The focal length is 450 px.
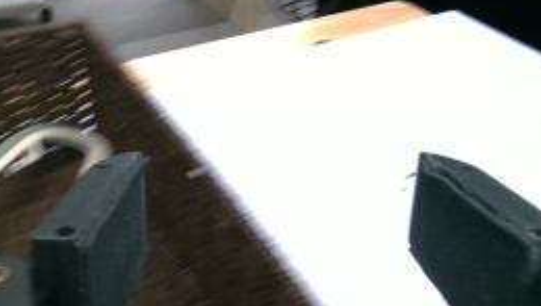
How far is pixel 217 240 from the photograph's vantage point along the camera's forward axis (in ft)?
0.771

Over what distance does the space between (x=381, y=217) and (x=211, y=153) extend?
159 mm

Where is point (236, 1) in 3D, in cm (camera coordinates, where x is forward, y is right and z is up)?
(188.2, -14.8, 63.2)

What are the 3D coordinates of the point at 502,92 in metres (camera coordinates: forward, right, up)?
(0.569, 0.278, 0.073)

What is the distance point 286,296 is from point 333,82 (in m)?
0.385

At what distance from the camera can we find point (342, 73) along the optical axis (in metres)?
0.555

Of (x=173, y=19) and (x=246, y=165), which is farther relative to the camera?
(x=173, y=19)

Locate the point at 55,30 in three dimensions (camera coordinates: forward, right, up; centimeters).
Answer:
(31.7, -15.7, 9.0)

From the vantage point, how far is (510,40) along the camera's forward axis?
27.03 inches

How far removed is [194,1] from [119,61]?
1920 mm

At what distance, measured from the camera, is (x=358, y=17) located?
0.728 metres

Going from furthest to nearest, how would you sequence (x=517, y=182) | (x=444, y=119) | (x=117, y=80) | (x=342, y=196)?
1. (x=444, y=119)
2. (x=517, y=182)
3. (x=342, y=196)
4. (x=117, y=80)

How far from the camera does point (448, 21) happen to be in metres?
0.713

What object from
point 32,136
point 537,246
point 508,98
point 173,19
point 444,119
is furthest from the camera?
point 173,19

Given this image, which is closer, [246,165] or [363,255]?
[363,255]

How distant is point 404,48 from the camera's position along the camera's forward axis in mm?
627

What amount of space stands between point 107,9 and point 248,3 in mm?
627

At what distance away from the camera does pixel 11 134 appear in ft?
1.115

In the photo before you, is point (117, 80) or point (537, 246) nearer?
point (537, 246)

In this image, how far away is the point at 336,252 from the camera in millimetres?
349

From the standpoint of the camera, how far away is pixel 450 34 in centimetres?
67.9

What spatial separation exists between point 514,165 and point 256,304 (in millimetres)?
354

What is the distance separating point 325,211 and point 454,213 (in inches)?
11.57
